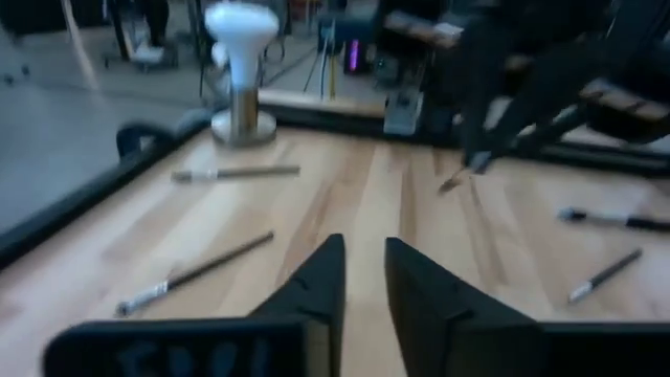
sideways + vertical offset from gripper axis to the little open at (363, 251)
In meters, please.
0.014m right, 0.110m down

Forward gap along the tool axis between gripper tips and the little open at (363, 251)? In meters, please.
0.189m

